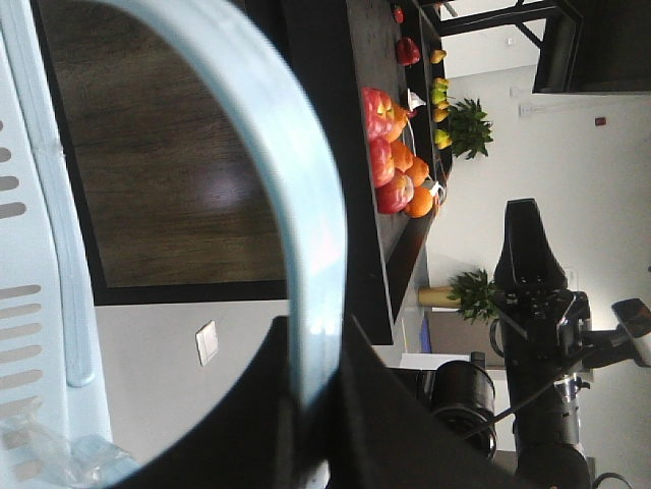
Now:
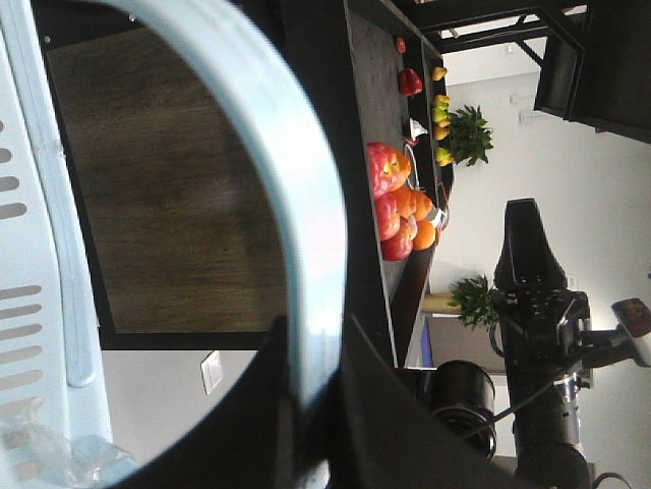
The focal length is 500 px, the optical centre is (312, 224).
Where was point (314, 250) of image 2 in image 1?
moved
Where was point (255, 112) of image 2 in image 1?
on the gripper
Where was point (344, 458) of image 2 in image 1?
on the gripper
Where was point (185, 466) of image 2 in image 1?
on the gripper
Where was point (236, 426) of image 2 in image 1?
on the gripper
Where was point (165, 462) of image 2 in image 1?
on the gripper
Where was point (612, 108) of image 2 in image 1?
[611, 69]
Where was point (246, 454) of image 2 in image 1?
on the gripper
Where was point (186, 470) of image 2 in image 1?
on the gripper
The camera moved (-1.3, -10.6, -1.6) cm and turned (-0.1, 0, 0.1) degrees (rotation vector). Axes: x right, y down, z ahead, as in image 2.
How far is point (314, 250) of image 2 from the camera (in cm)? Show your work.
Same point in image 1: it moved, so can't triangulate
Estimated depth ≈ 6.8 cm
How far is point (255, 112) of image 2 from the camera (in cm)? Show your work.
Same point in image 1: it moves with the camera, so can't triangulate
Estimated depth ≈ 5.6 cm
